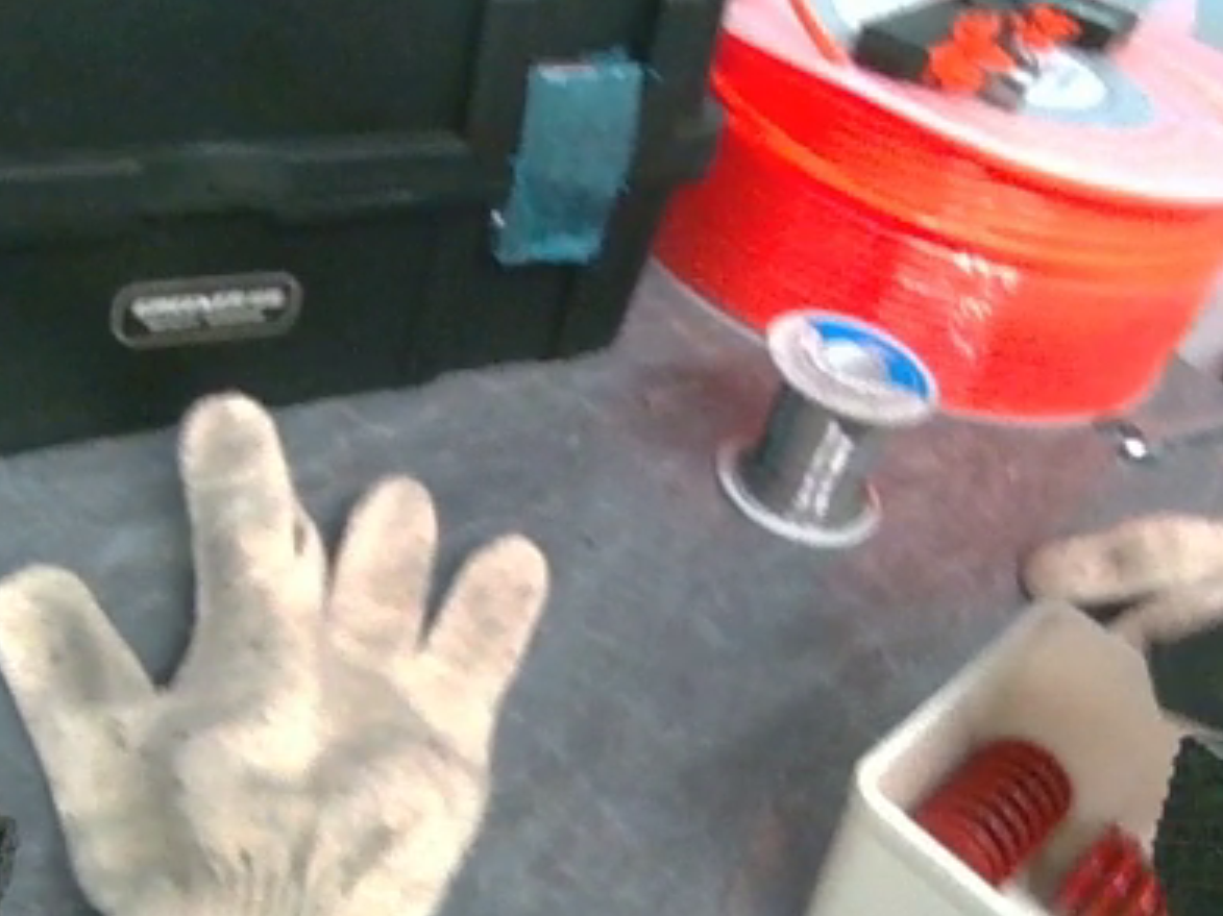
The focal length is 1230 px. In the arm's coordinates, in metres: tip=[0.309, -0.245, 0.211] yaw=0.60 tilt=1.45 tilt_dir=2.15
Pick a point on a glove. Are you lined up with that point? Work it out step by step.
Glove: at (258, 764)
Going straight down, the gripper lands: below the picture
Error right in the picture ~ -0.052 m
Error up in the picture ~ 0.144 m
Picture right, in the arm's axes = (cos(yaw), sin(yaw)) = (cos(0.60), sin(0.60)) = (0.825, 0.565)
Picture up, in the arm's axes = (-sin(yaw), cos(yaw)) = (-0.565, 0.825)
Move = error right * picture right + error up * picture up = -0.052 * (0.825, 0.565) + 0.144 * (-0.565, 0.825) = (-0.124, 0.089) m
Target = tip + move = (0.309, -0.245) + (-0.124, 0.089) = (0.185, -0.156) m
Length of the move = sqrt((-0.124)**2 + 0.089**2) = 0.153 m
Lined up (within 0.02 m)? 0.153 >= 0.02, so no
